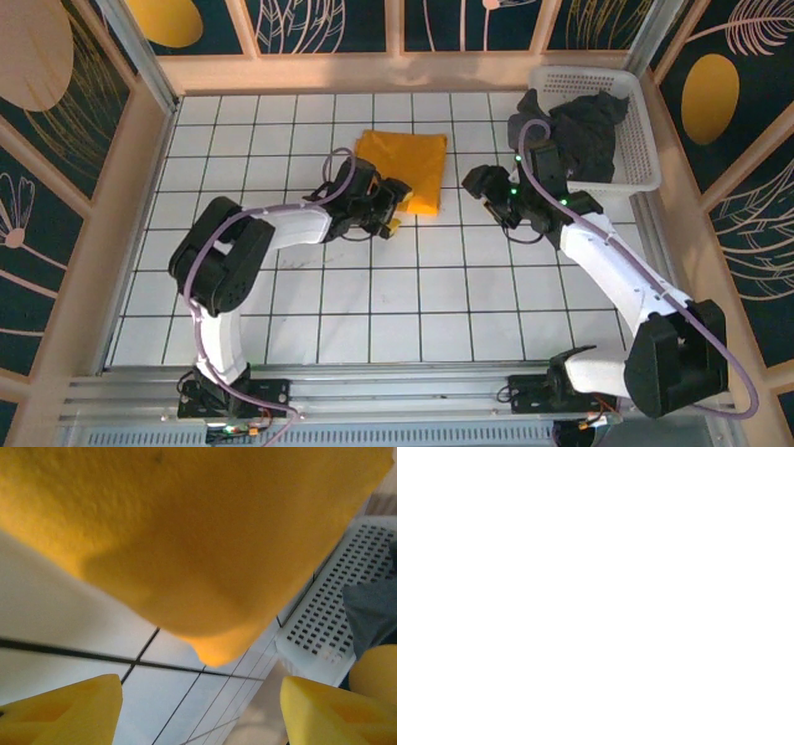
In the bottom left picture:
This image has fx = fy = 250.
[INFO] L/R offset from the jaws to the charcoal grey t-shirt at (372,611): right 0.21 m
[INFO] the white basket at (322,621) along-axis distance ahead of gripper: 0.24 m
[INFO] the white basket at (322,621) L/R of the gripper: right
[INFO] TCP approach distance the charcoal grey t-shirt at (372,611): 0.19 m
